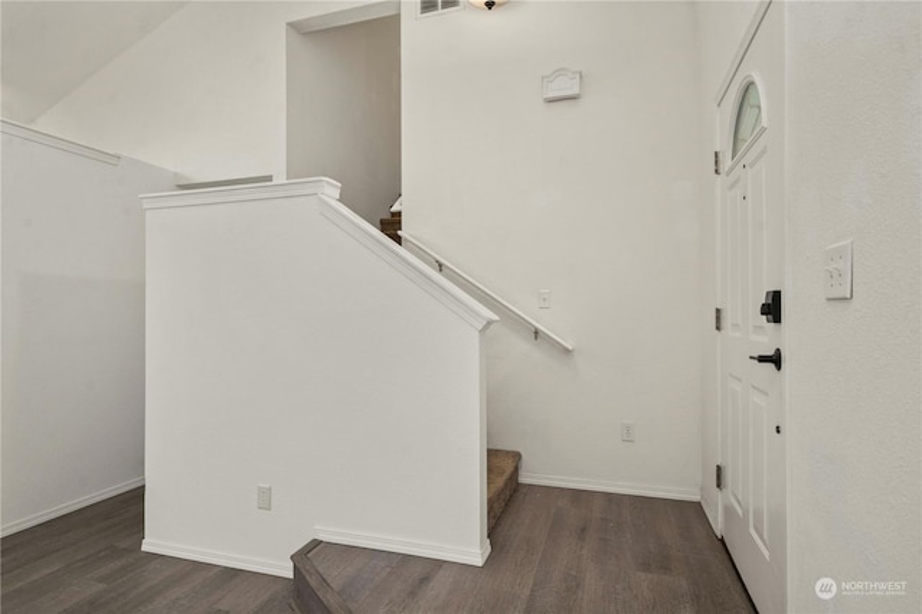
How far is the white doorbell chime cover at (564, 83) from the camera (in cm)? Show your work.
Edge pixels: (541, 85), (581, 85)
Physical span ≈ 24.9 cm
Span in the image = 581 - 541 = 40 px
Focal length ≈ 480 px
Depth = focal length × physical span / span in the image = 480 × 24.9 / 40 = 298.8 cm
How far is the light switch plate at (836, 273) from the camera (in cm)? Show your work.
Edge pixels: (838, 243), (837, 300)
Physical span ≈ 12.1 cm
Span in the image = √((838 - 837)² + (300 - 243)²) = 57 px
Depth = focal length × physical span / span in the image = 480 × 12.1 / 57 = 101.9 cm
